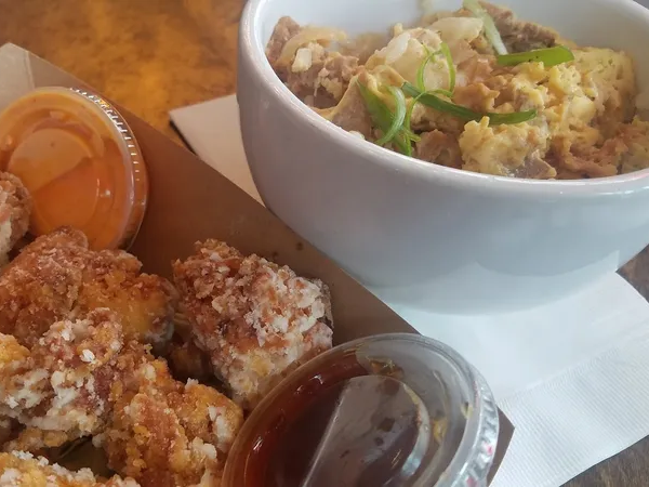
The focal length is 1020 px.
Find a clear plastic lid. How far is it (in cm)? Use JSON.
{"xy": [73, 162], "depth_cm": 36.3}
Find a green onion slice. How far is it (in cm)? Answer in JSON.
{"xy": [464, 110], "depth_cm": 30.0}
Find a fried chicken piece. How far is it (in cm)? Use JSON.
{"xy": [75, 290], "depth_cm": 32.2}
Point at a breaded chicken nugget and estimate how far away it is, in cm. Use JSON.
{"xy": [35, 386], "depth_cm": 28.7}
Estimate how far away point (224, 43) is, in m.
0.45
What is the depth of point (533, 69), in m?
0.31
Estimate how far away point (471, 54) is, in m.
0.32
